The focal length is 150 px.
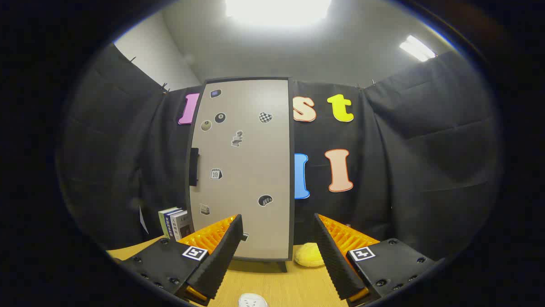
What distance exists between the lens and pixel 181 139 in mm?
1007

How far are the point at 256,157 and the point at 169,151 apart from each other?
0.927 meters

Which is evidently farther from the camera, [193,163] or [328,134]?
[328,134]

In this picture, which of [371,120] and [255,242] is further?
[371,120]

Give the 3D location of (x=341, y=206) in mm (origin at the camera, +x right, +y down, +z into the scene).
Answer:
(494, 441, 927)

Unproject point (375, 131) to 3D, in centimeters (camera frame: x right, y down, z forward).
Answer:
(75.5, -19.6, 90.4)

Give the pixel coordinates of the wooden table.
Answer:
[282, 283]

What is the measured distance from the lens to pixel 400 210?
649 mm

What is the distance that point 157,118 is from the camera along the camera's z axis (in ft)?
3.306

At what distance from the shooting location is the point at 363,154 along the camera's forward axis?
935mm

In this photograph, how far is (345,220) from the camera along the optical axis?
0.904 m

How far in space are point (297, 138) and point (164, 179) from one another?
110.6 cm

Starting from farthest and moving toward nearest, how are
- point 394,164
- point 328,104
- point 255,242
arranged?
point 328,104 → point 394,164 → point 255,242

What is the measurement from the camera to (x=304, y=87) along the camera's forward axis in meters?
1.093

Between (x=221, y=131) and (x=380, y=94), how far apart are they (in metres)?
1.181

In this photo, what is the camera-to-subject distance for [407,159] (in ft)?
2.231

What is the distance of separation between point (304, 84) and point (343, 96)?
1.112ft

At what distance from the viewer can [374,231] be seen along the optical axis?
2.574ft
